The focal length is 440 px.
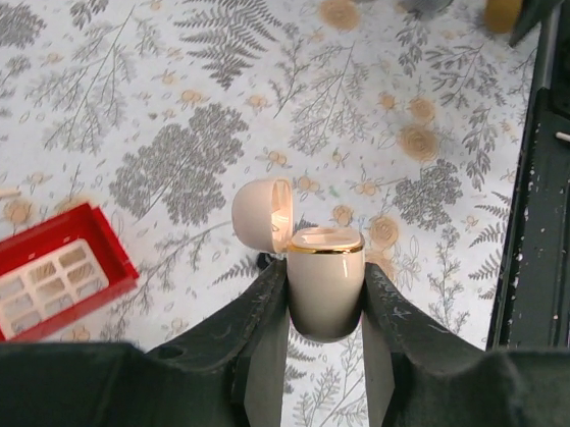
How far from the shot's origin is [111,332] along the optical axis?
32.3 centimetres

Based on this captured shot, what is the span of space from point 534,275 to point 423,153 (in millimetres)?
156

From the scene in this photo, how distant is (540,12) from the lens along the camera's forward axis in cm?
31.3

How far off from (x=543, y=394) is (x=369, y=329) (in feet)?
0.276

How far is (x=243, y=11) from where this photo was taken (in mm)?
457

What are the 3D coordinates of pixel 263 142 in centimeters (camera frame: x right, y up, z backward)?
(-1.8, 6.4, -40.1)

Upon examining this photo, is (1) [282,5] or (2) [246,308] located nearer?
(2) [246,308]

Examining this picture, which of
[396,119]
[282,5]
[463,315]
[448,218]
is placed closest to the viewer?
[463,315]

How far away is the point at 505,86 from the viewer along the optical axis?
474 mm

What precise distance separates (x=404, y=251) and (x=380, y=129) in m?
0.125

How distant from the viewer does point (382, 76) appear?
1.479ft

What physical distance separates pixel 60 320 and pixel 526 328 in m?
0.367

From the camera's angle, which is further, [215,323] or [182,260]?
[182,260]

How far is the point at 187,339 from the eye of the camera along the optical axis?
84 millimetres

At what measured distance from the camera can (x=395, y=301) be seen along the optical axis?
4.08 inches

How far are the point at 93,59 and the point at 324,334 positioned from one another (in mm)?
380

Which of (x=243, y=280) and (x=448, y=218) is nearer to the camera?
(x=243, y=280)

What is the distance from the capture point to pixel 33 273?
32.9cm

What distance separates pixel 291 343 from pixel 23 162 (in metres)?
0.251

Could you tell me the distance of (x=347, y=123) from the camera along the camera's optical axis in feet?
1.384

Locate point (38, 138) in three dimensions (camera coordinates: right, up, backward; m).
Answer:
(-0.197, 0.061, -0.373)

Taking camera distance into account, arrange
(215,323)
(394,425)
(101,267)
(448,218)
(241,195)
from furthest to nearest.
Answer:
(448,218)
(101,267)
(241,195)
(215,323)
(394,425)

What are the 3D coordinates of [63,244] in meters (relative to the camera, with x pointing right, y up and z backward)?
(-0.161, -0.022, -0.338)
